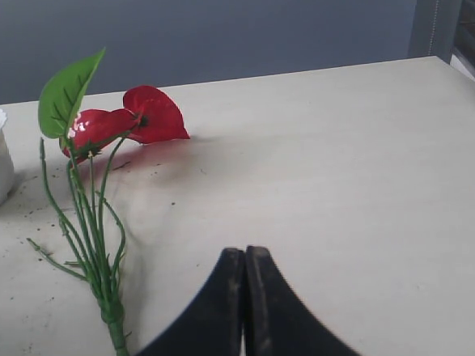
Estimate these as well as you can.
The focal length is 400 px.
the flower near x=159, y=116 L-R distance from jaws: 10.9 cm to the left
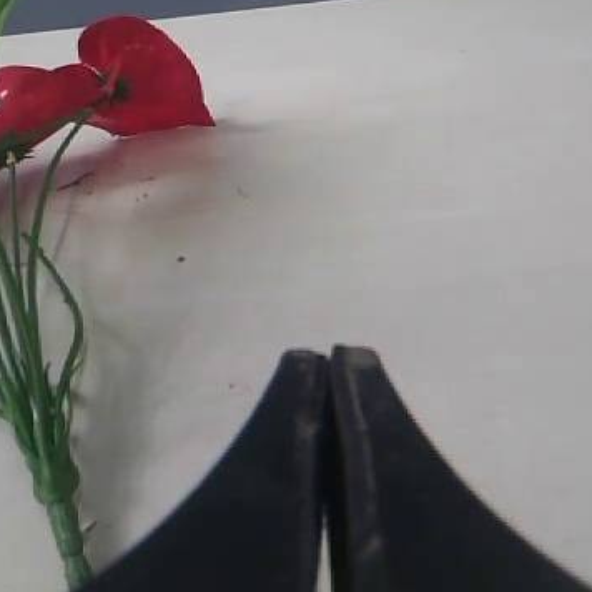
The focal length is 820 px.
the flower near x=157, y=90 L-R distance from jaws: 10.8 cm to the left
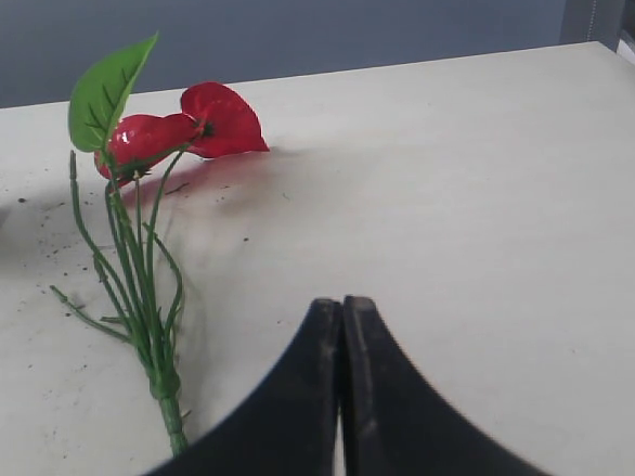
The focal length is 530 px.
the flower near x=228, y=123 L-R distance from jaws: 10.1 cm to the left
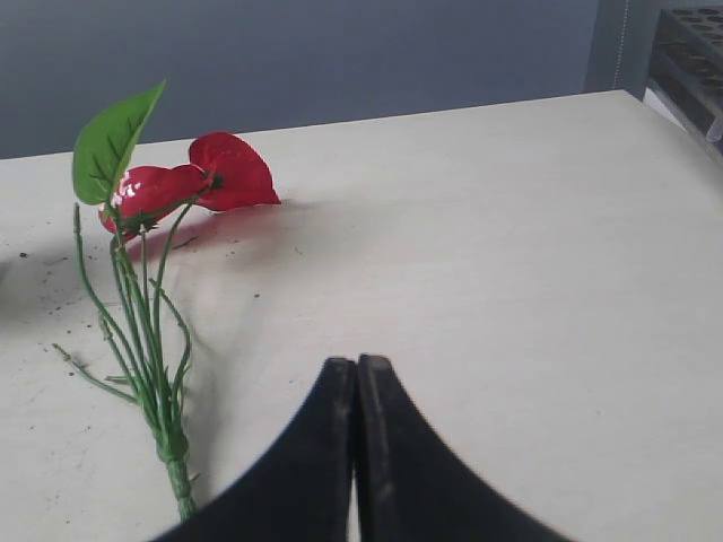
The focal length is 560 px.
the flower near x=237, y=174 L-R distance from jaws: 10.1 cm to the left
